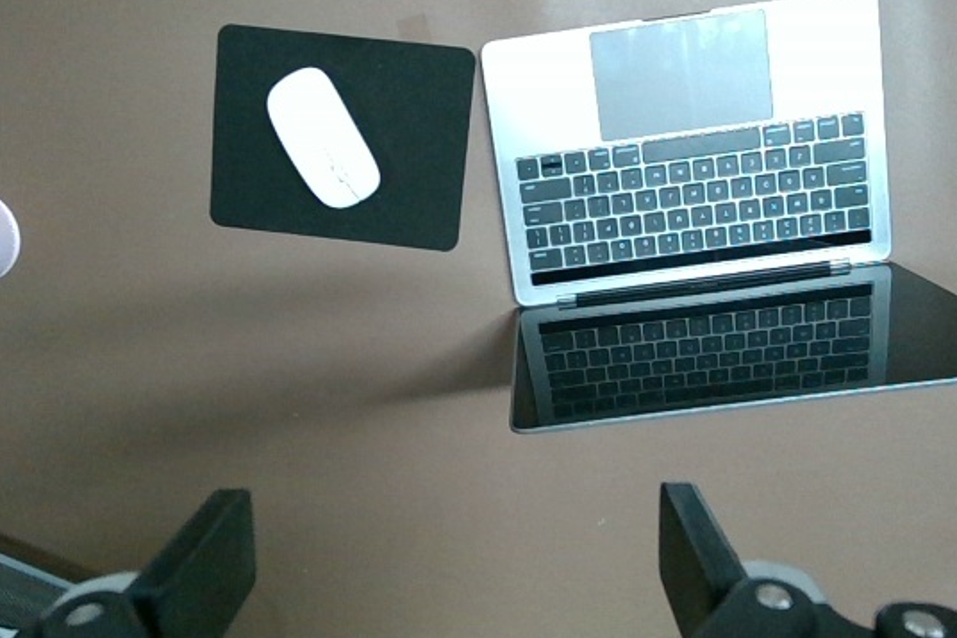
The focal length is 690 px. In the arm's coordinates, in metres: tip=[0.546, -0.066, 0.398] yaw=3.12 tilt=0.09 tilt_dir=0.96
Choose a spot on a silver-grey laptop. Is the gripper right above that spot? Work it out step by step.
Silver-grey laptop: pixel (686, 151)
Going straight down, the gripper lands at: (516, 235)
Offset right in the image ≈ 0.134 m
Offset up in the image ≈ 0.066 m
Image right, in the arm's axes = (cos(yaw), sin(yaw)) = (cos(3.12), sin(3.12)) = (-1.000, 0.022)
Image up, in the arm's axes = (-sin(yaw), cos(yaw)) = (-0.022, -1.000)
Move = offset right × image right + offset up × image up = 0.134 × (-1.000, 0.022) + 0.066 × (-0.022, -1.000) = (-0.135, -0.063) m
New position = tip + move = (0.546, -0.066) + (-0.135, -0.063) = (0.411, -0.129) m
Distance to move = √((-0.135)² + (-0.063)²) = 0.149 m
Lined up (within 0.02 m)? 0.149 ≥ 0.02, so no
